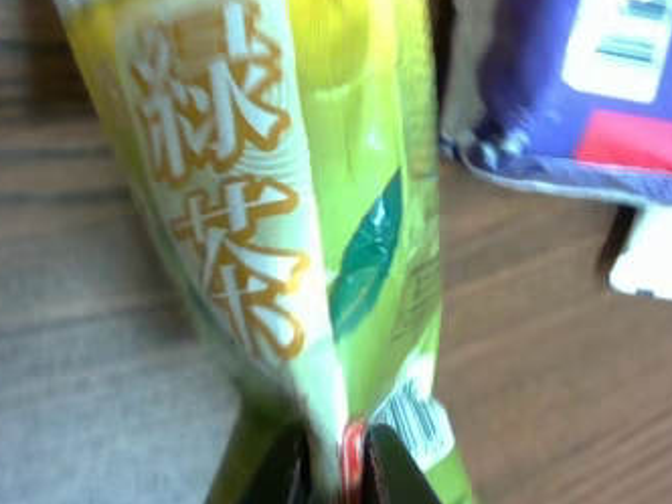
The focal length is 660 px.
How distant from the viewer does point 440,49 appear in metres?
0.172

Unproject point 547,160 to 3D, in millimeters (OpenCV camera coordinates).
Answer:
(46, -20, 141)

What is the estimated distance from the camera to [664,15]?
12.8cm

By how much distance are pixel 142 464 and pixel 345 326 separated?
110 mm

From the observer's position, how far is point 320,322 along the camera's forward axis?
7.8 cm

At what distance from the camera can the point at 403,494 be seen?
72 mm

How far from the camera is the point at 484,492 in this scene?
22.4 centimetres

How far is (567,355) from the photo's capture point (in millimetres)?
224

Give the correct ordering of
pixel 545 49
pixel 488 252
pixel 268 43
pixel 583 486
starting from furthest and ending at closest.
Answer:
pixel 583 486 → pixel 488 252 → pixel 545 49 → pixel 268 43

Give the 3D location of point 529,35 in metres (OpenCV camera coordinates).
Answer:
(0.039, -0.044, 0.131)

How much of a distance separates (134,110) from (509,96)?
0.085 metres

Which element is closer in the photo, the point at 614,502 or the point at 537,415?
the point at 537,415

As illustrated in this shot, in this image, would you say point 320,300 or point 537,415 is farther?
point 537,415

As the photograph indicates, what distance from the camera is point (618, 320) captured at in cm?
23.1

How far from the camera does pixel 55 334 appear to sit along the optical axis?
0.491 ft

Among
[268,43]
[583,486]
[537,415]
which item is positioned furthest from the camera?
[583,486]

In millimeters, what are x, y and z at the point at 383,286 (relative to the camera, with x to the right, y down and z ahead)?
(6, 4, 84)

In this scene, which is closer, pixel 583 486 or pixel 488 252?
pixel 488 252

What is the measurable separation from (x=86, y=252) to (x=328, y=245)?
0.288 feet

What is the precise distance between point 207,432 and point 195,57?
0.122m

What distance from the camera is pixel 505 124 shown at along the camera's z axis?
0.137 m

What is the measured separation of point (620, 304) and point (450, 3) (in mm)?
124

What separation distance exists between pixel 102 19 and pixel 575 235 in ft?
0.567
